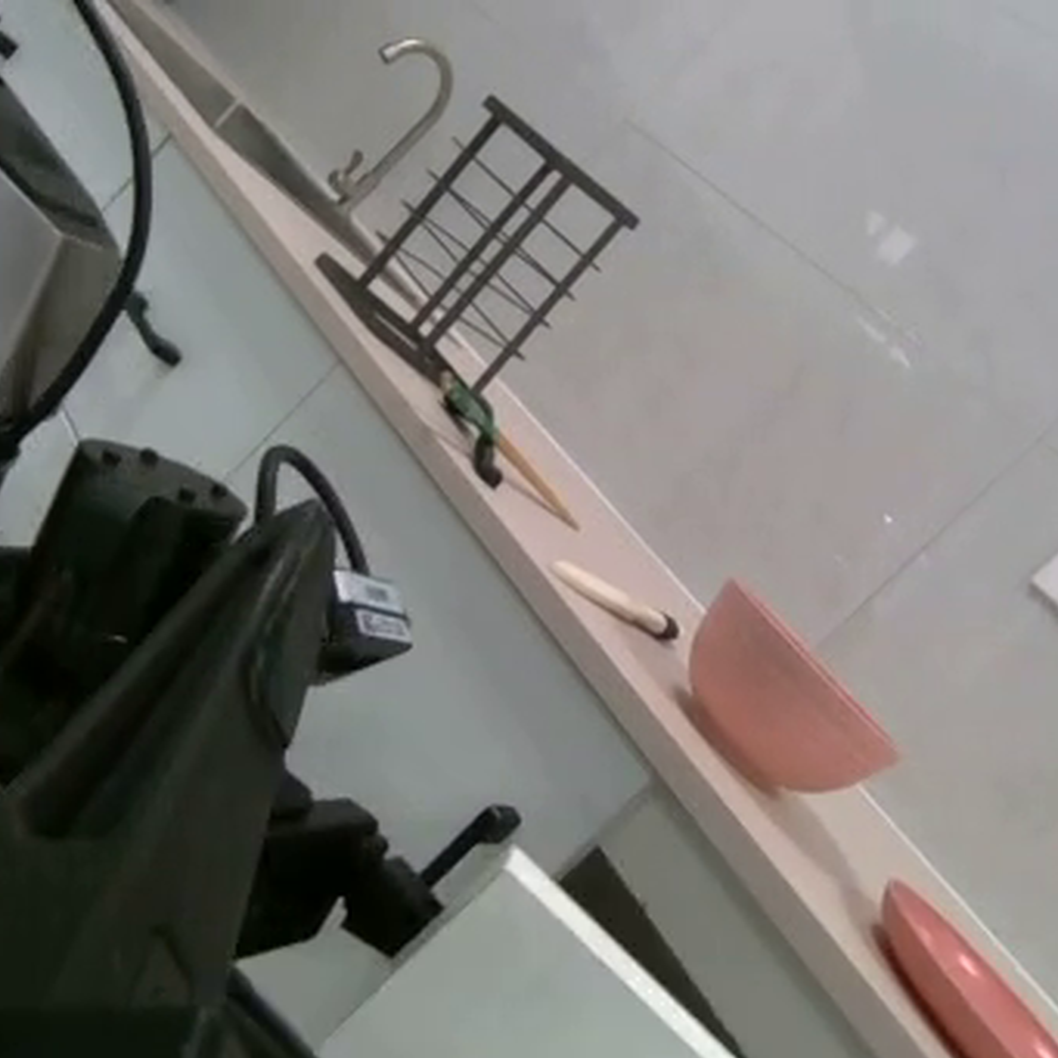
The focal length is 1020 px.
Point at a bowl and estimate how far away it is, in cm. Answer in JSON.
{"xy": [789, 712], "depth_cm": 55.8}
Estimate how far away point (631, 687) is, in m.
0.532
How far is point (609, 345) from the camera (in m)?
1.431
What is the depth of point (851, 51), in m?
1.403
